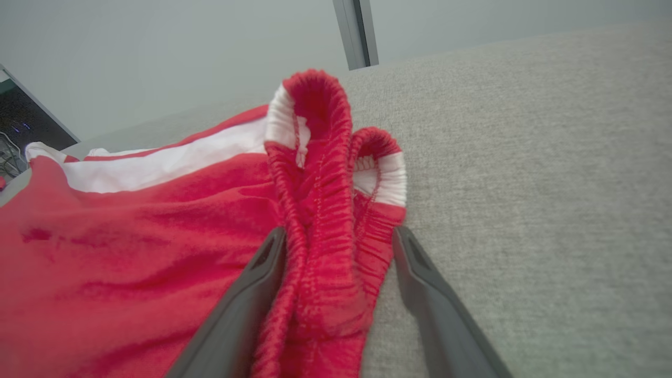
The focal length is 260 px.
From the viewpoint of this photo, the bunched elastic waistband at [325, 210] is 0.091 meters away.
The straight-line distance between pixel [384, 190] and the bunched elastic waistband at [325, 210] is 0.029 meters.
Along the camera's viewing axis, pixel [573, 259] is 0.080 meters out.
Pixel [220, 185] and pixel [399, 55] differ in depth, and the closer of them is pixel [220, 185].
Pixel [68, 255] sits 0.116 meters from the camera.
